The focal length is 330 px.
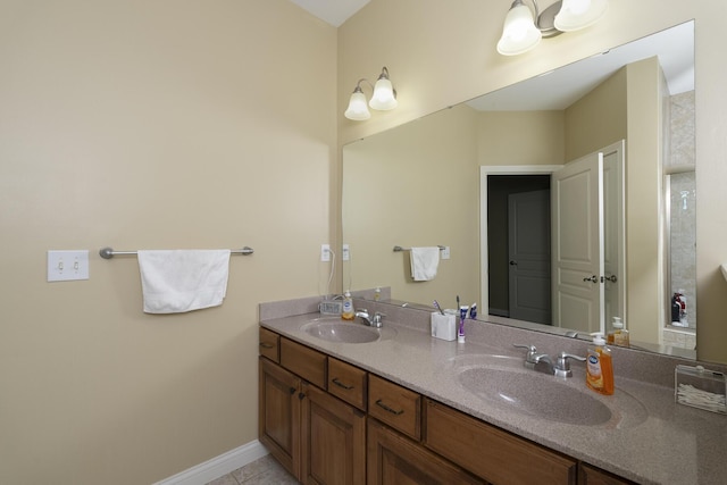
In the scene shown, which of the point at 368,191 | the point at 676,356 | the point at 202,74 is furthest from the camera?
the point at 368,191

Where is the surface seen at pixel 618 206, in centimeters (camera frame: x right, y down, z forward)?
(87, -12, 112)

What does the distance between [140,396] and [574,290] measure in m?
1.91

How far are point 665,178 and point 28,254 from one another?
223 centimetres

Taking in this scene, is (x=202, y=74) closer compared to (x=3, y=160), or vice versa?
(x=3, y=160)

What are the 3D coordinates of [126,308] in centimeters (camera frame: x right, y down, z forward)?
(-105, 29, 146)

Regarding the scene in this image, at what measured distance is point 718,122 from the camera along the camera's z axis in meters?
0.94

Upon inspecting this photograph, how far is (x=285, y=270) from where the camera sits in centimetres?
197

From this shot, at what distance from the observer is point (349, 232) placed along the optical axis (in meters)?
2.17

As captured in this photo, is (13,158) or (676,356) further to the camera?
(13,158)

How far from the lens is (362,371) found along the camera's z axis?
3.93 ft

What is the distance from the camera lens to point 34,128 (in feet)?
4.14

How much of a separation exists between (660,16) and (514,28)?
429mm

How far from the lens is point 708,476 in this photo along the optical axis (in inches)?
24.1

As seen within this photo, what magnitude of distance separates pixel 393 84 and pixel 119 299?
174cm

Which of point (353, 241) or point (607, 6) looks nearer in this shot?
point (607, 6)

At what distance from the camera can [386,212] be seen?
201 cm

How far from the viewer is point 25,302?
48.9 inches

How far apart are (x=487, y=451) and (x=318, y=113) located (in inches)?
78.5

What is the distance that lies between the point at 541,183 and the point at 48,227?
1970 mm

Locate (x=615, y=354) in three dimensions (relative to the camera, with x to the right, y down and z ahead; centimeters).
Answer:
(83, 37, 108)

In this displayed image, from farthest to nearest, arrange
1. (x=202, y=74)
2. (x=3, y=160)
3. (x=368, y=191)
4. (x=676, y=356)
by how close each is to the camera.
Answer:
(x=368, y=191), (x=202, y=74), (x=3, y=160), (x=676, y=356)

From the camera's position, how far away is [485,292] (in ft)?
5.03
